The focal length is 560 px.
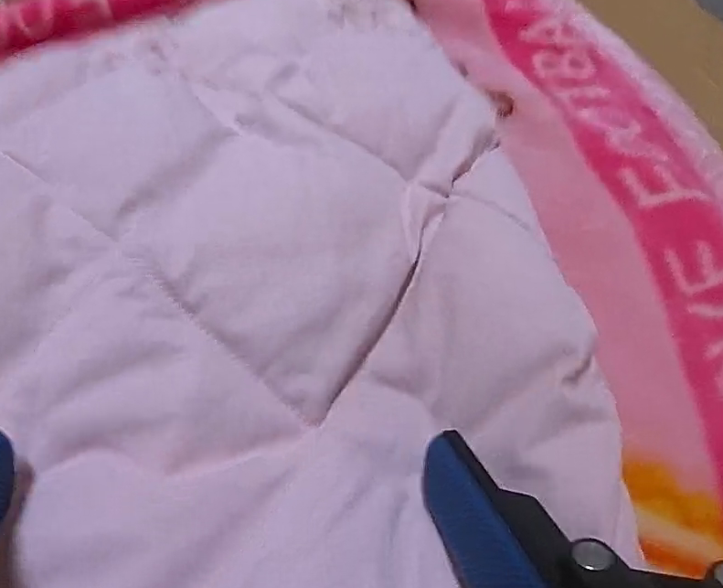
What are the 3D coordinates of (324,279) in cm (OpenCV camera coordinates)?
(-0.8, -0.3, 12.8)

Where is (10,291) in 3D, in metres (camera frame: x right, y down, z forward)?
(-0.081, 0.000, 0.112)

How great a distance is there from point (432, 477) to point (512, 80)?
0.287 meters

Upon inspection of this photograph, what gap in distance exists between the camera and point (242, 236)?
0.131 m

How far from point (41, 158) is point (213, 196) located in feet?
0.177

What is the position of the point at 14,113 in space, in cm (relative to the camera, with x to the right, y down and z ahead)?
(-11.0, -6.0, 15.0)

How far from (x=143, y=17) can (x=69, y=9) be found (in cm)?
6.0

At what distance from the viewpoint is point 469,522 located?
0.092 metres

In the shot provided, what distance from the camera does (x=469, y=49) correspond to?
343 mm

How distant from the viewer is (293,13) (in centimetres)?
19.9

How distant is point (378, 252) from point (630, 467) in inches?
5.29

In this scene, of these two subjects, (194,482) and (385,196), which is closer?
(194,482)

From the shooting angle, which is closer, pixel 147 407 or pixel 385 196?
pixel 147 407

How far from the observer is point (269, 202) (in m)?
0.137

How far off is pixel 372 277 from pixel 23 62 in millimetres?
169

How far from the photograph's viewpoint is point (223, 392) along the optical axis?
0.110m

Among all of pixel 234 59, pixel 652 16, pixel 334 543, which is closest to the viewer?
pixel 334 543

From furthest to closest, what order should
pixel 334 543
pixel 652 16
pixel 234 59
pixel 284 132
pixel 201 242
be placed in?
1. pixel 652 16
2. pixel 234 59
3. pixel 284 132
4. pixel 201 242
5. pixel 334 543

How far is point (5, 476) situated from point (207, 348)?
1.96 inches

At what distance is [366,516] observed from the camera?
101 millimetres

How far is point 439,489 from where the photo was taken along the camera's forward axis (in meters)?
0.103

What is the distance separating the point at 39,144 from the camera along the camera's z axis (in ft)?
0.461
